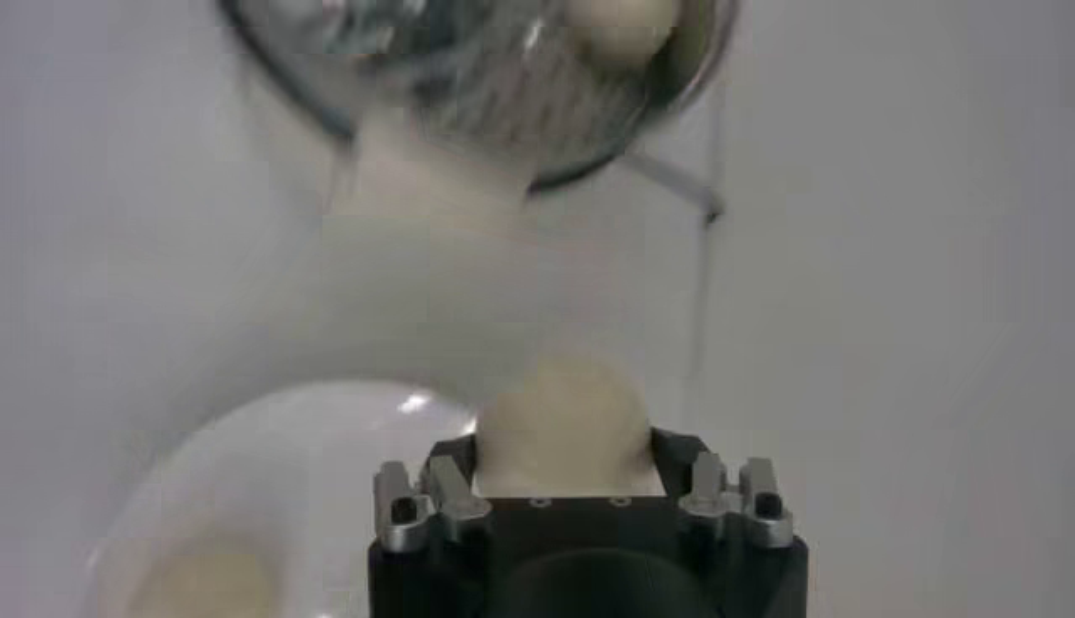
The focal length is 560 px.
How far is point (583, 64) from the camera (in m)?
0.364
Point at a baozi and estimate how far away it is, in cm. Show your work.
Position in the image: (563, 429)
Edge pixels: (477, 425), (649, 425)
Size in the image = 649 - 477 = 172 px
True size ≈ 7.1 cm
Distance = focal length · true size / size in the image = 560 · 7.1 / 172 = 23.1 cm
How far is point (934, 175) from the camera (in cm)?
74.1
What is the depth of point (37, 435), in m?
0.342
